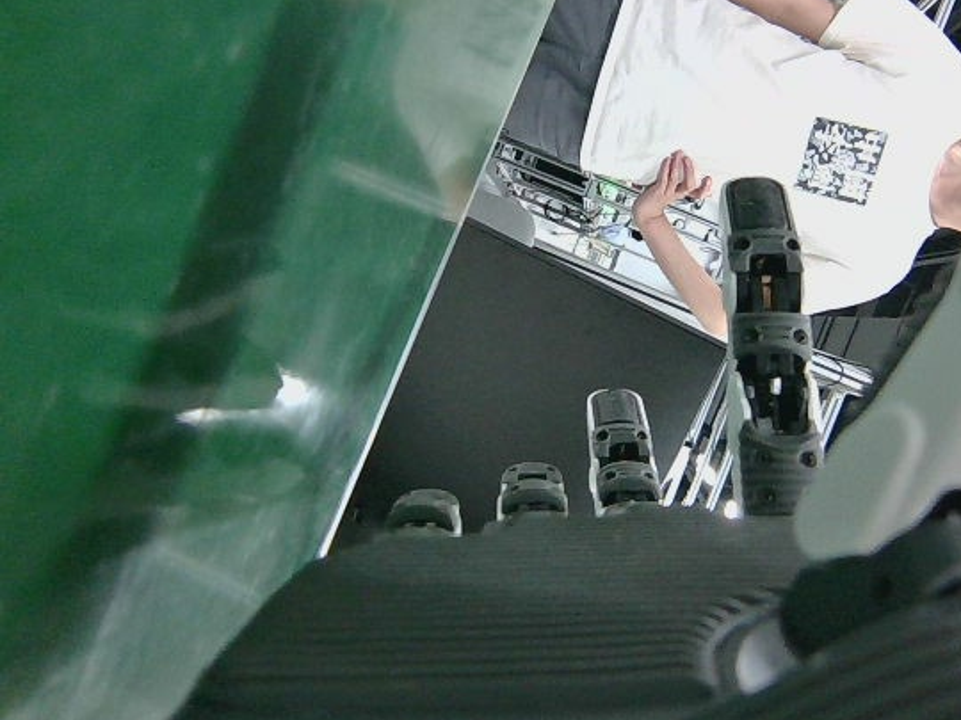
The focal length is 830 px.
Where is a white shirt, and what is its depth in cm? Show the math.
Location: (851, 116)
Edge pixels: (624, 1), (928, 199)
Size in pixels = √((928 - 624)² + (199 - 1)²) = 363 px
Actual size ≈ 56.3 cm
Distance from the camera = focal length × actual size / size in pixels = 830 × 56.3 / 363 = 128.7 cm
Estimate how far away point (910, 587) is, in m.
0.067
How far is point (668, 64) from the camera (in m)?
1.301
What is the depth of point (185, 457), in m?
0.127
